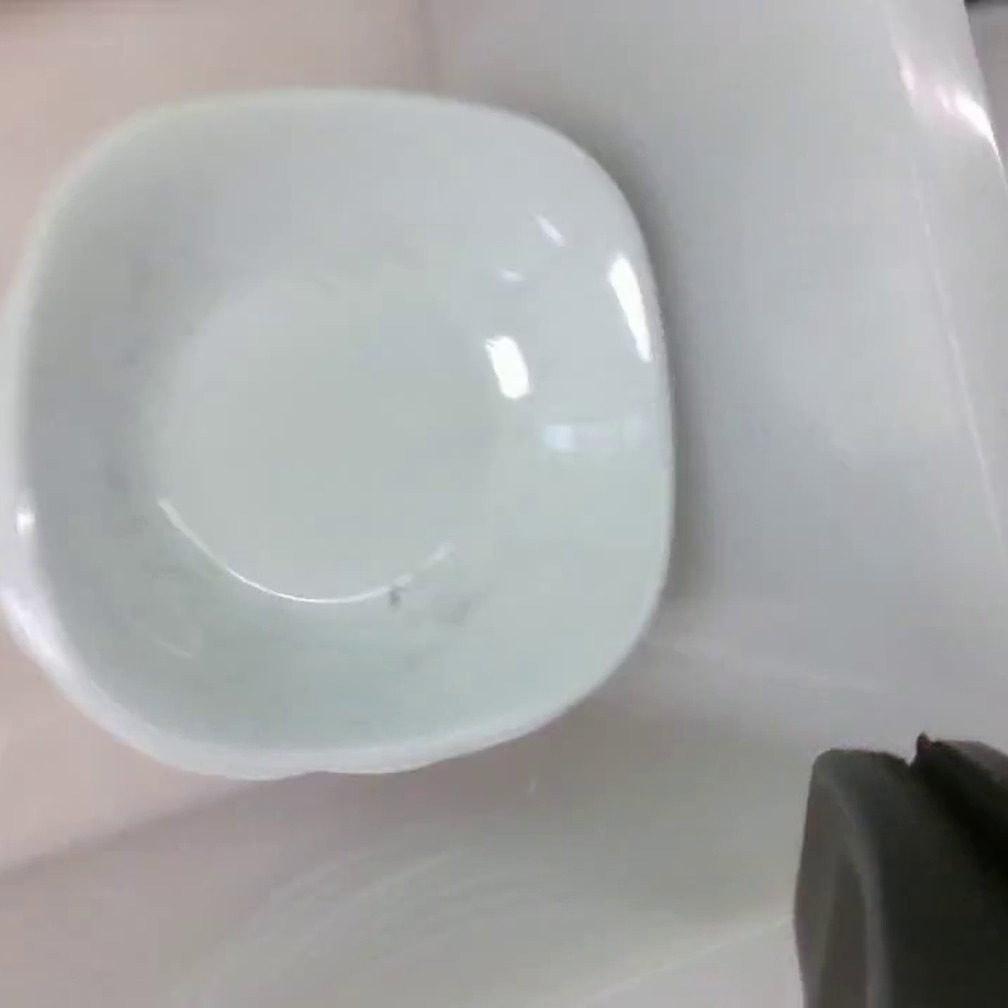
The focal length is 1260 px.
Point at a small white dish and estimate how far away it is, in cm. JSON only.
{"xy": [318, 401], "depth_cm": 27.5}
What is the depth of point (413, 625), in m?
0.28
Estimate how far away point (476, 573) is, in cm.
28.1
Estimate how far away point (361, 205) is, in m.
0.24
